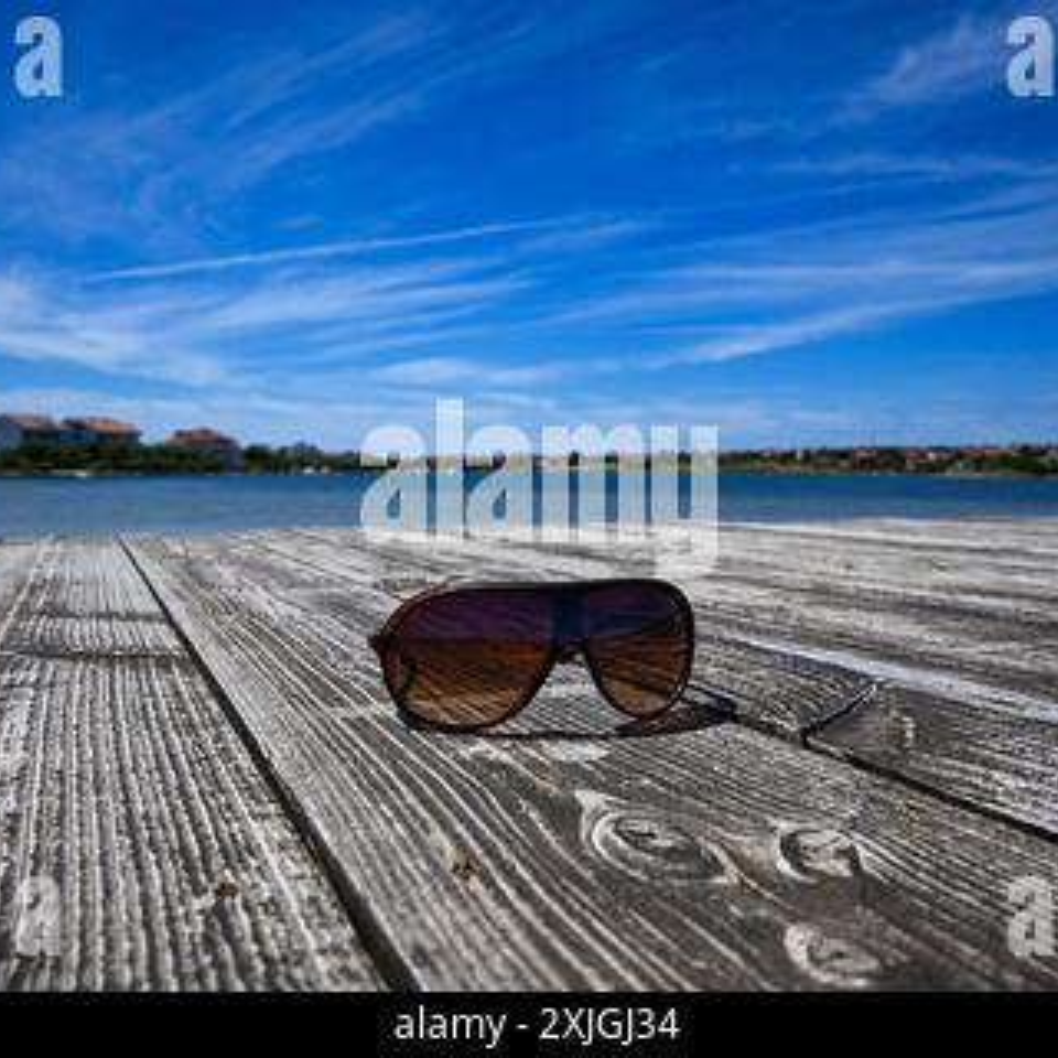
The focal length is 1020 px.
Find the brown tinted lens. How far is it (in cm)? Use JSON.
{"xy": [471, 656], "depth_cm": 43.7}
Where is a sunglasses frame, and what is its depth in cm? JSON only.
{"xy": [553, 646], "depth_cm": 45.6}
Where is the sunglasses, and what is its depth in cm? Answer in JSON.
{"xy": [530, 643], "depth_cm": 45.3}
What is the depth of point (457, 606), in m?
0.437
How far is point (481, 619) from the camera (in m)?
0.441
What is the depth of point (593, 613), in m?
0.459
